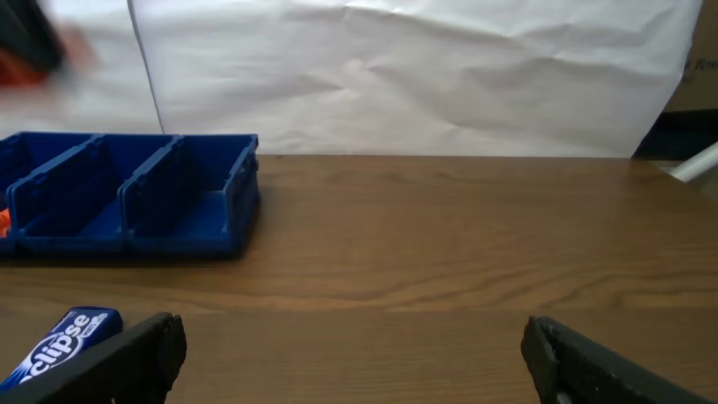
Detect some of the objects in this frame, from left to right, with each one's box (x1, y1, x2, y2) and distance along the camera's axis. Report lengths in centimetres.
- blue plastic bin: [0, 132, 92, 255], 43.8 cm
- white paper sheet: [0, 0, 160, 138], 53.9 cm
- blue plastic bin: [7, 135, 177, 254], 39.2 cm
- blue plastic bin: [122, 135, 259, 255], 47.8 cm
- white paper sheet: [137, 0, 700, 157], 54.7 cm
- white tube: [670, 143, 718, 182], 72.1 cm

